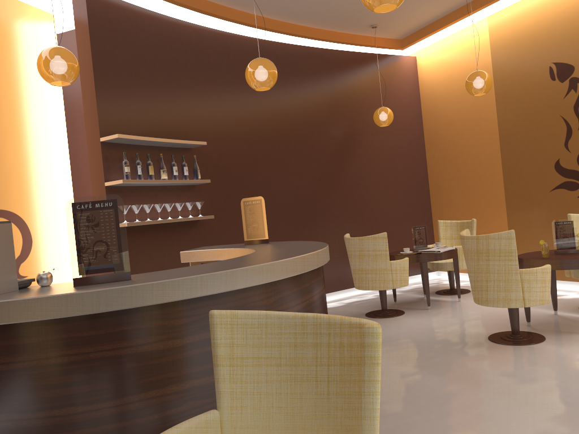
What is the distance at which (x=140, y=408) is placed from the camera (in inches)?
87.0

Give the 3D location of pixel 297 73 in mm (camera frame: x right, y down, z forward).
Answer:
(120, -2109, 7347)

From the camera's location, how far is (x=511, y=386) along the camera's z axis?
345 centimetres

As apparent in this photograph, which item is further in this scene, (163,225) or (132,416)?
(163,225)

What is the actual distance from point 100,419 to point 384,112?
6.11 m

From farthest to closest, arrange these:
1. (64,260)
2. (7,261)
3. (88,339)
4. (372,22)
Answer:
(372,22) → (64,260) → (7,261) → (88,339)

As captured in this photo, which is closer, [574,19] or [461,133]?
[574,19]

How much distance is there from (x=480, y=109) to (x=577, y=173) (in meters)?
1.78

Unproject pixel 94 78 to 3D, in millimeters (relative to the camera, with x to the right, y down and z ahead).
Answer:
(-1940, -1379, 4980)

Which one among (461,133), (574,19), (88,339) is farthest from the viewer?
(461,133)

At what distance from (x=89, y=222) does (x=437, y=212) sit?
7.02 meters

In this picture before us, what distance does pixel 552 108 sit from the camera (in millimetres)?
6475

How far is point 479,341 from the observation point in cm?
460

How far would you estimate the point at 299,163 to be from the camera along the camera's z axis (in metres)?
7.28

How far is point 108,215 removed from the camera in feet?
7.80

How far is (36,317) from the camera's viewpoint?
208 centimetres

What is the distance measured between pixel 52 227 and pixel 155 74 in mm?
2024

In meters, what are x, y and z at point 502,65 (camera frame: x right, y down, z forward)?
(3.01, -2.14, 7.08)

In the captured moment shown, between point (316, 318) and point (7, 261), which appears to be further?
point (7, 261)

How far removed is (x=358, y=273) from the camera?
5.93 meters

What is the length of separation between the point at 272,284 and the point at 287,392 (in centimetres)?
93

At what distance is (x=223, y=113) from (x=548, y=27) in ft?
14.1

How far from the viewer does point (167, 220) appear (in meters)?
5.33
